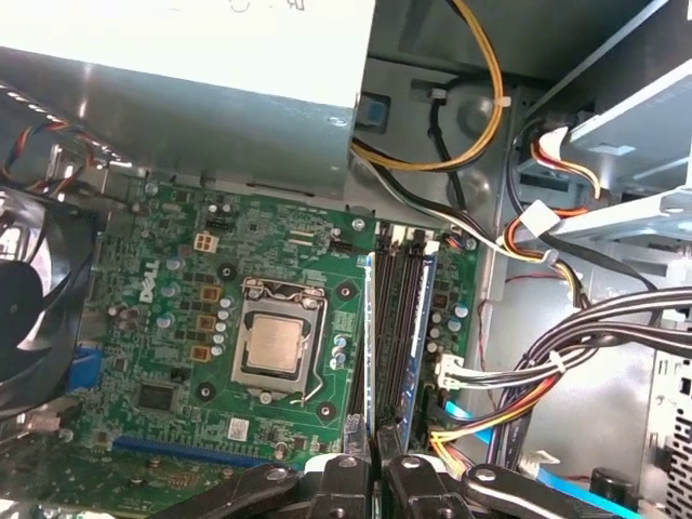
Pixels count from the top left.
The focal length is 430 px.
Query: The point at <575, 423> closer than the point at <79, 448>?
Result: No.
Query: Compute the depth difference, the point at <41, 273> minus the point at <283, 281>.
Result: -77 mm.
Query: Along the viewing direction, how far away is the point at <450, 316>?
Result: 269 mm.
